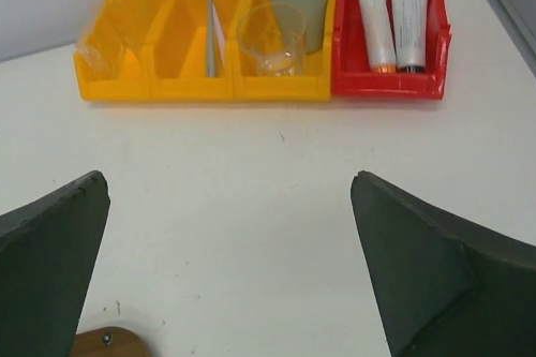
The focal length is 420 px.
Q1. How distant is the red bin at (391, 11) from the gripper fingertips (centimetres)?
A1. 44.1 centimetres from the fingertips.

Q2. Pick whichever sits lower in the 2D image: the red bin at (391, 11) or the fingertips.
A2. The fingertips are lower in the 2D image.

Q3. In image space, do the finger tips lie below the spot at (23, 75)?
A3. Yes.

